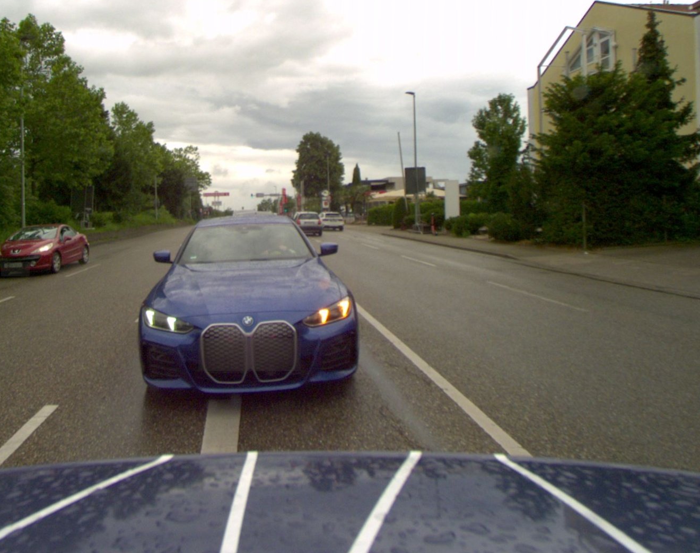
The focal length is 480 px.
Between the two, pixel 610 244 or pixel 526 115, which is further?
pixel 526 115

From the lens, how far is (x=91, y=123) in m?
22.0

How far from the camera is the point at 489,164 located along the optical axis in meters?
45.5

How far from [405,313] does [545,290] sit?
4.15 metres

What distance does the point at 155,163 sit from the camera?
127 ft

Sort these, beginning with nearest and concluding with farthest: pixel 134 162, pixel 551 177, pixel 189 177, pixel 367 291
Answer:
pixel 367 291 < pixel 551 177 < pixel 134 162 < pixel 189 177

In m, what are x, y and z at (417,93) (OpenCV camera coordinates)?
(4.00, -11.52, 30.54)

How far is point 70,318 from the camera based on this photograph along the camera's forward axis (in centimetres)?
733

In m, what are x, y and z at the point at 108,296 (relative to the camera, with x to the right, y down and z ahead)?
(-4.95, 0.45, 9.26)

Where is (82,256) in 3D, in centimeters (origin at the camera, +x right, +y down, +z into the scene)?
(-863, -55, 1425)

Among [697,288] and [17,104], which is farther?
[17,104]

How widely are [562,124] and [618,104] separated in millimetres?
1631

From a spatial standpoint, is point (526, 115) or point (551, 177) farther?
point (526, 115)

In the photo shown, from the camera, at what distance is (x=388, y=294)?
31.3 feet

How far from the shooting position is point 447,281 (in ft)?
37.8

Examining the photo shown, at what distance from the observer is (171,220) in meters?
52.0

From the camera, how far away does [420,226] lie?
29659 millimetres

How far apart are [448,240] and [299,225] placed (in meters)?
7.90

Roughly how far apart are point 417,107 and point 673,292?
2243cm

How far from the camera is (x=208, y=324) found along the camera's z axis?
364 centimetres

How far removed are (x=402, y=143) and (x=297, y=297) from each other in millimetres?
32849

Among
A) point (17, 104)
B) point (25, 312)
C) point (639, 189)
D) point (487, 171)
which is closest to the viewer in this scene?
point (25, 312)

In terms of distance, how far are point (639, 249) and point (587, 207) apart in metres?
2.01
